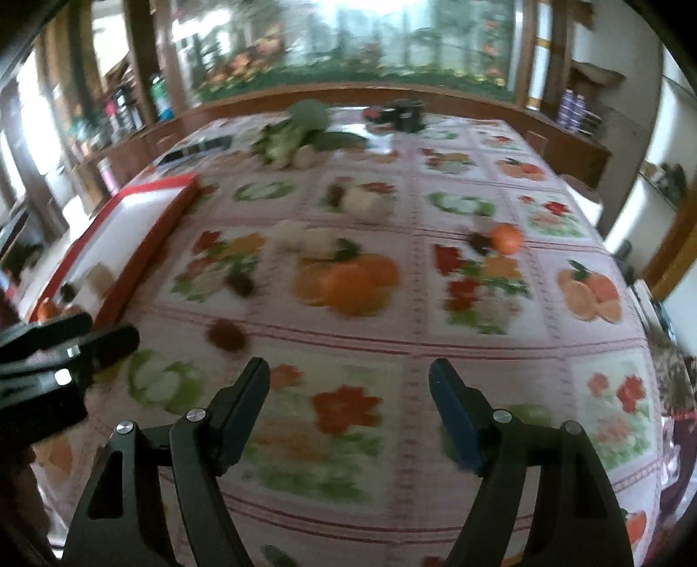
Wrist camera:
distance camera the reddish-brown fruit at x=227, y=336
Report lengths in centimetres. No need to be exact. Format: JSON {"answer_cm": 18}
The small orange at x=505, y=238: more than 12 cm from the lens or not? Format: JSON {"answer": true}
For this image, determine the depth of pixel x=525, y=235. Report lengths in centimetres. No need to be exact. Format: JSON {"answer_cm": 24}
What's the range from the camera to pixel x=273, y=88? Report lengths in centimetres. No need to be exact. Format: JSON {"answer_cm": 98}
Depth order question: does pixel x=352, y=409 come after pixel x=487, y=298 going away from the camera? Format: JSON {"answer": false}
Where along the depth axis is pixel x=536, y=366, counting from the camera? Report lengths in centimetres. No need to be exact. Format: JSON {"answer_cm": 15}
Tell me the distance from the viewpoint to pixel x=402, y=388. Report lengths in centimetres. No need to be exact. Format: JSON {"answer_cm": 16}
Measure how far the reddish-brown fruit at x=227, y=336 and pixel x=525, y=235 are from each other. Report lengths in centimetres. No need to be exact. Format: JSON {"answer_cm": 30}
